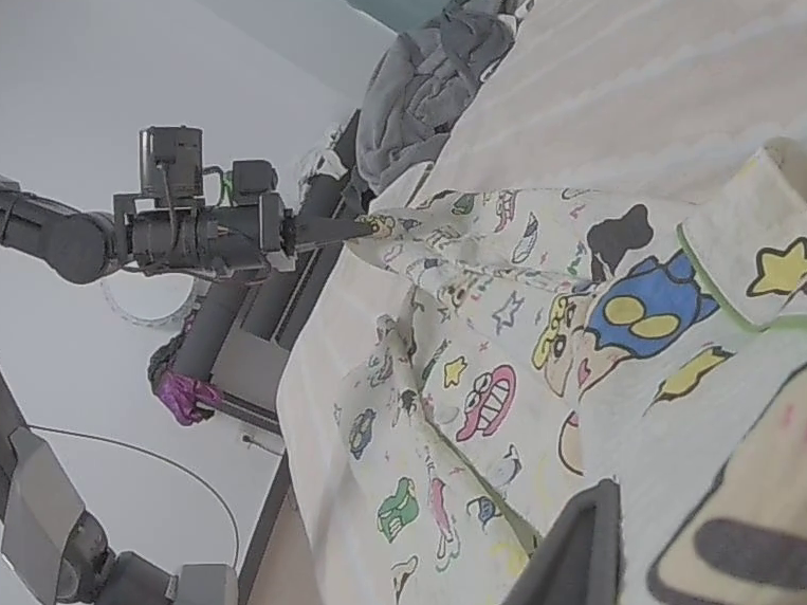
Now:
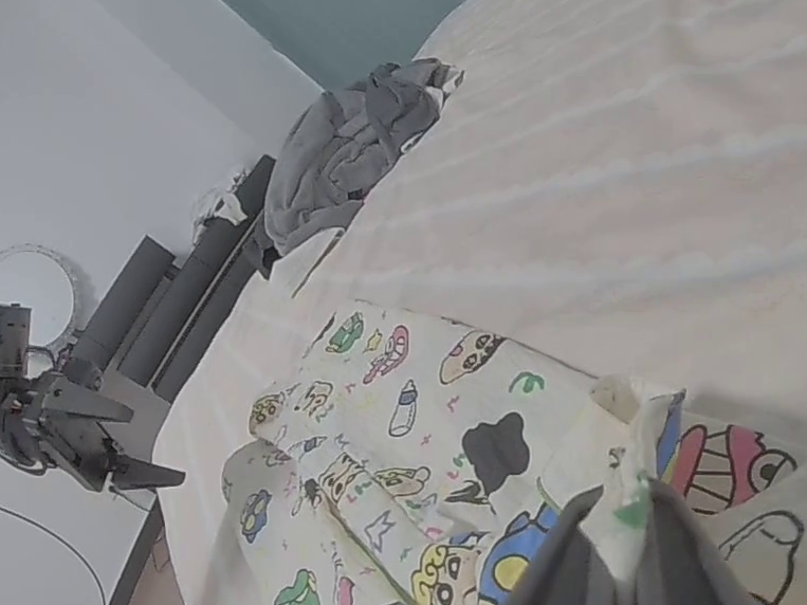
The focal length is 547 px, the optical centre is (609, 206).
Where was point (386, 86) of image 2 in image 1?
[459, 19]
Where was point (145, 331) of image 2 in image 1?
[260, 294]
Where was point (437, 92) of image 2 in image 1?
[510, 19]
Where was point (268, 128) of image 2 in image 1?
[357, 84]
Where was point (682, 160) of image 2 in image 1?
[748, 34]
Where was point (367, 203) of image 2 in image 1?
[453, 135]
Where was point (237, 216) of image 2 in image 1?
[338, 170]
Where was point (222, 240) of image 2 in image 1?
[326, 195]
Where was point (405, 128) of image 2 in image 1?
[482, 57]
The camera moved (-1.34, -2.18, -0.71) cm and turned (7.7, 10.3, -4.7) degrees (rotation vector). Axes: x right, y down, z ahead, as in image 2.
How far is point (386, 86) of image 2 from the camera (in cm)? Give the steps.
Same point in image 1: (459, 19)
Lens distortion: too large to triangulate
Estimated depth ~ 82.4 cm
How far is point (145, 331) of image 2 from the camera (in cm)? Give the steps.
Same point in image 1: (260, 294)
Lens distortion: too large to triangulate
Estimated depth ~ 185.0 cm
